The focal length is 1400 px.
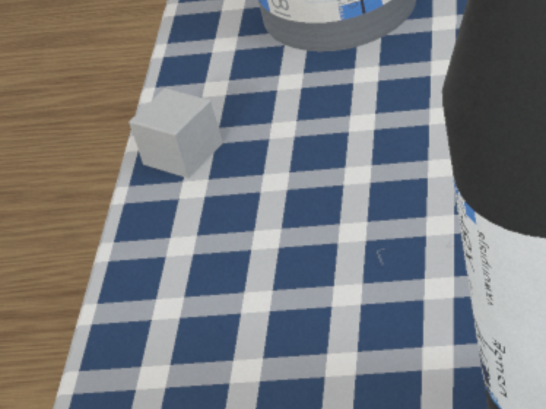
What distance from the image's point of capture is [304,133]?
1.849 ft

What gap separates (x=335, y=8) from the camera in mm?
589

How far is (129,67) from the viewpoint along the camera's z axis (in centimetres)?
189.9

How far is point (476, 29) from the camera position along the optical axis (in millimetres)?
312

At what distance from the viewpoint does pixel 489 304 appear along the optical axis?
35.7 cm

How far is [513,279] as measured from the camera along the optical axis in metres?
0.341

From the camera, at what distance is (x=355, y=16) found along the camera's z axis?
593 mm

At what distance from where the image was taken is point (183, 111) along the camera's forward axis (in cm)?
55.1

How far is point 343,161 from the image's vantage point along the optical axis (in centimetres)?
54.6
